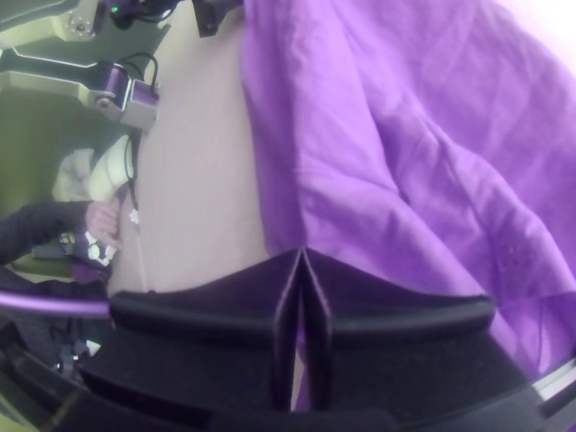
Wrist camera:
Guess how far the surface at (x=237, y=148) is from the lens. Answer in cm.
About 23.3cm.
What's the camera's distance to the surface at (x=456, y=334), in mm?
About 41mm.
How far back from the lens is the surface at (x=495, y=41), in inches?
About 3.3in.
